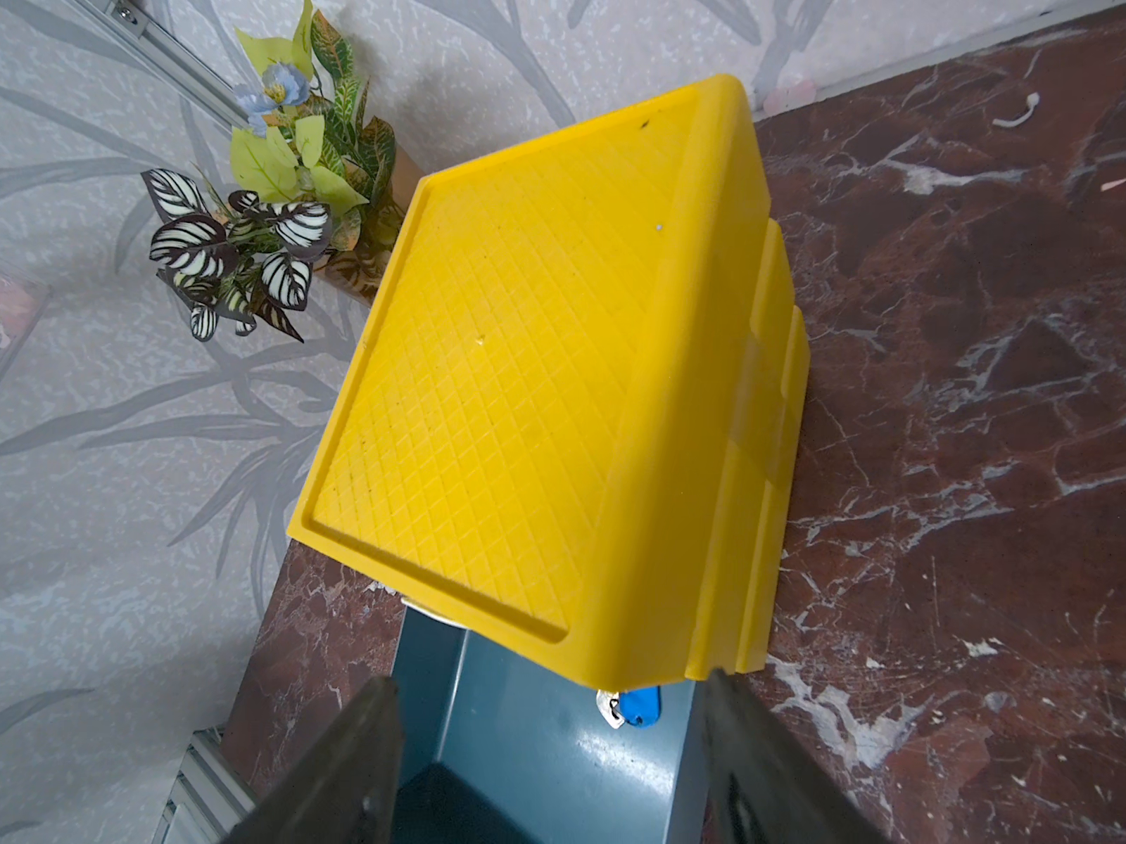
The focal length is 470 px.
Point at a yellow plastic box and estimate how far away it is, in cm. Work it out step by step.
Pixel: (553, 467)
Opposite edges: (507, 647), (723, 76)
Size in pixels = √((723 − 507)² + (647 − 76)²) = 610 px
Real size ≈ 19.9 cm
Depth = focal length × real size / size in pixels = 470 × 19.9 / 610 = 15.3 cm
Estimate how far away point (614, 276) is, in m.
0.18
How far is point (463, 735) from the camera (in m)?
0.33
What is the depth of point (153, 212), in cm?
57.3
